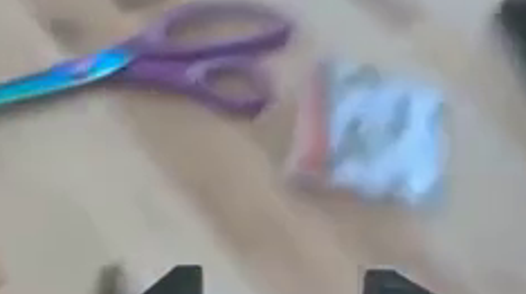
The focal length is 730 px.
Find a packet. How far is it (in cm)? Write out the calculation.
Position in the image: (376, 131)
Endpoints: (297, 117), (446, 151)
Span in pixels = √((446 − 297)² + (151 − 117)²) = 153 px
Physical span ≈ 8.0 cm
Distance = focal length × physical span ÷ span in pixels = 730 × 8.0 ÷ 153 = 38.2 cm
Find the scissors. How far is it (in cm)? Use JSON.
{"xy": [144, 66], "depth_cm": 37.0}
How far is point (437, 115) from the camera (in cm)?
38.6
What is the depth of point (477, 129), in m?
0.393
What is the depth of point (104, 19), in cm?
39.7
